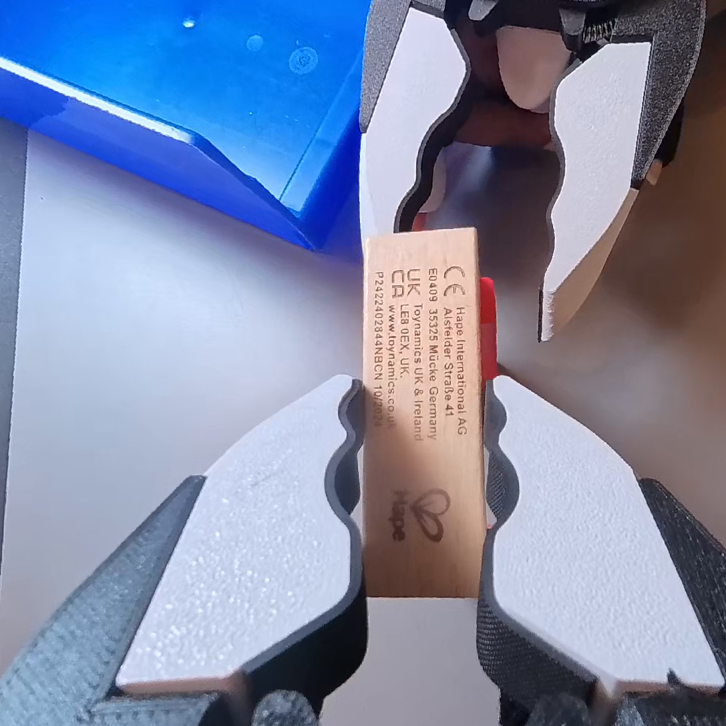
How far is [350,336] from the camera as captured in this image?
0.886 feet

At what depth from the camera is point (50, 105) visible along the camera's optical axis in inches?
9.75

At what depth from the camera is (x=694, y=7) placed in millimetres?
157

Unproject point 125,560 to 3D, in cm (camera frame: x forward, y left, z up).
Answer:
(7.9, 3.4, -2.9)

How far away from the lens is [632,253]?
246 mm

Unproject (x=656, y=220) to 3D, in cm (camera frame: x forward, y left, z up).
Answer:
(24.7, -14.0, 6.6)

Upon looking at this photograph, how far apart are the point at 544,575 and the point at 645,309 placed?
20.4cm

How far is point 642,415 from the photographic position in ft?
0.74

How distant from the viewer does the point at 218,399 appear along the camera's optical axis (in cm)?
27.8

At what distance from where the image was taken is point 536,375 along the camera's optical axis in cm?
24.2

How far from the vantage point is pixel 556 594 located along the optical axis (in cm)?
6.7

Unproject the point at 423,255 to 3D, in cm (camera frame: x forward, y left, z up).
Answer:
(14.1, -1.7, 2.6)

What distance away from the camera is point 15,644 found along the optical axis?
26.9cm
